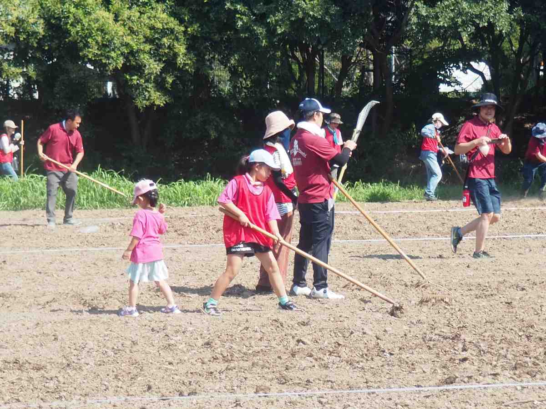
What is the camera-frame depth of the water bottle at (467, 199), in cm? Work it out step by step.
Opposite edges: (465, 188), (467, 207)
Actual span parallel to the image plane ~ 22.3 cm
Span in the image = sqrt((467 - 465)**2 + (207 - 188)**2) = 19 px
Focal length ~ 1580 px
Distance from the camera = focal length * actual span / span in the image = 1580 * 22.3 / 19 = 1854.4 cm
